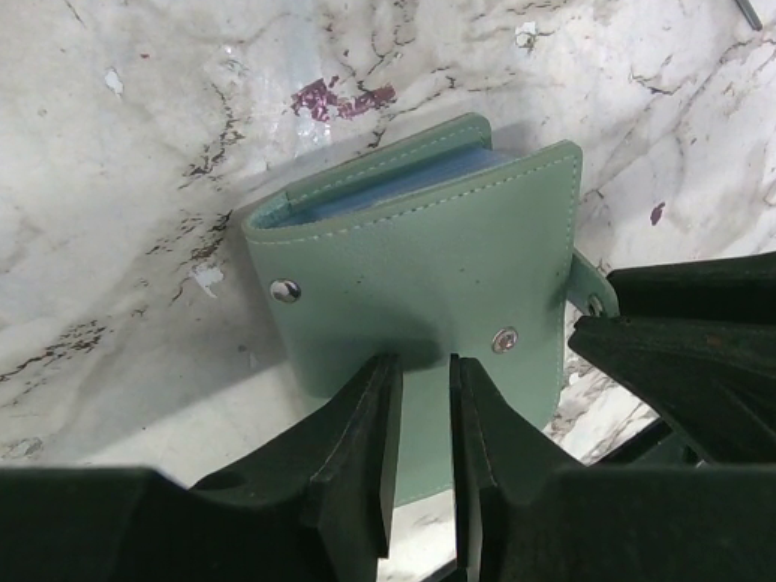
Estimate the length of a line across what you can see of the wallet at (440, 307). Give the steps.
Real size: about 8.2 cm
Edges: (291, 367), (576, 253)
Apparent size = sqrt((576 - 291)^2 + (367 - 253)^2) = 307 px
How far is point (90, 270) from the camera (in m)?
0.12
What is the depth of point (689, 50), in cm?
19.9
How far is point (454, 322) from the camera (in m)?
0.15
